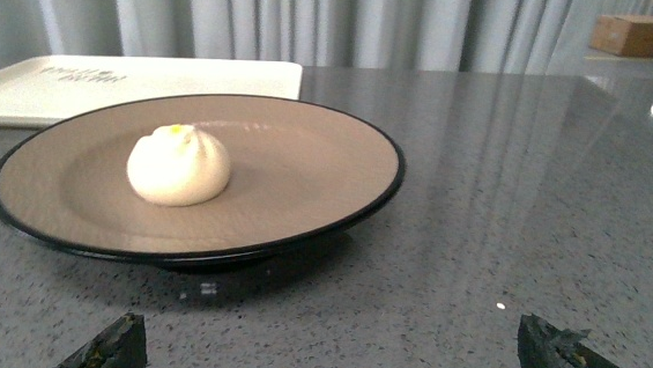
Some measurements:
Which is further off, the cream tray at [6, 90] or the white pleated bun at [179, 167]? the cream tray
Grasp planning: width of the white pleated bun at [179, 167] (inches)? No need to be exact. 2 inches
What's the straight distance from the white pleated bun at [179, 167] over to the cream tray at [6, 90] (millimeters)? 432 millimeters
